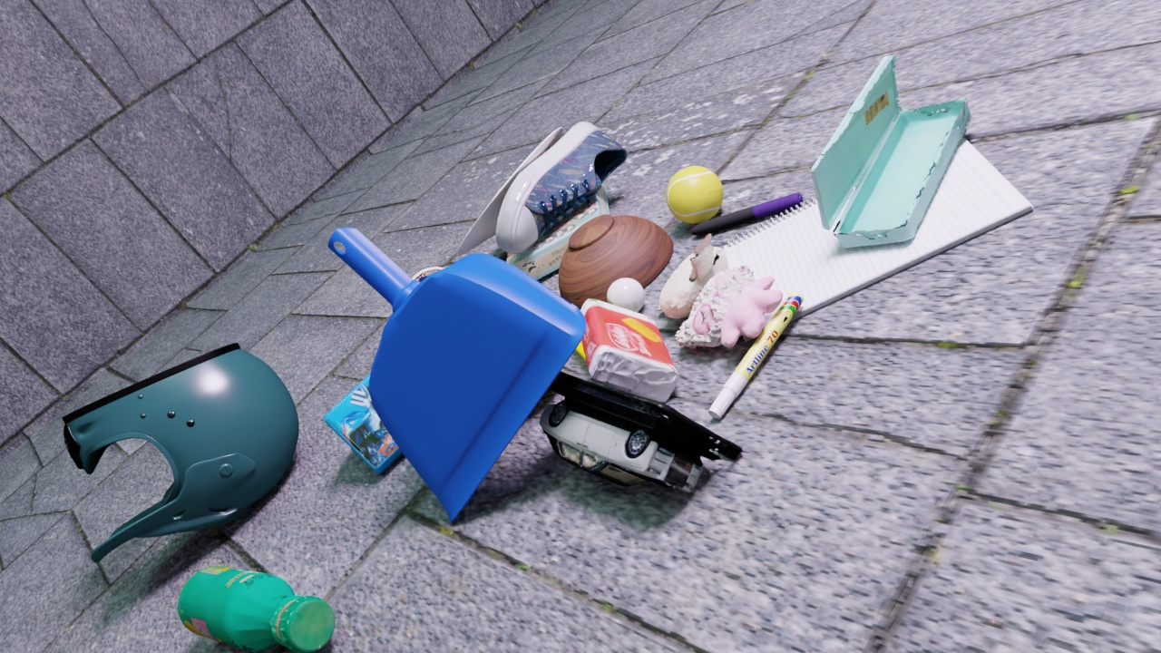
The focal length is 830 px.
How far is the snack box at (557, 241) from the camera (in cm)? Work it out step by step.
Edges: (507, 262), (606, 190)
True size parallel to the image plane ≈ 17.0 cm
Size in pixels = √((606 - 507)² + (262 - 190)²) = 122 px
Distance = focal length · true size / size in pixels = 830 · 17.0 / 122 = 115.7 cm
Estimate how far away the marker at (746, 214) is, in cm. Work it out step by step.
Edges: (691, 233), (803, 197)
True size parallel to the image plane ≈ 12.7 cm
Size in pixels = √((803 - 691)² + (233 - 197)²) = 118 px
Distance = focal length · true size / size in pixels = 830 · 12.7 / 118 = 89.3 cm
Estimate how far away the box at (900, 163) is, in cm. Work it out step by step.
Edges: (934, 104), (844, 248)
True size parallel to the image plane ≈ 15.1 cm
Size in pixels = √((934 - 844)² + (248 - 104)²) = 170 px
Distance = focal length · true size / size in pixels = 830 · 15.1 / 170 = 73.7 cm
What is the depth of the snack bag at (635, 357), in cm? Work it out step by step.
Edges: (581, 342), (678, 374)
True size parallel to the image plane ≈ 9.4 cm
Size in pixels = √((678 - 581)² + (374 - 342)²) = 102 px
Distance = focal length · true size / size in pixels = 830 · 9.4 / 102 = 76.5 cm
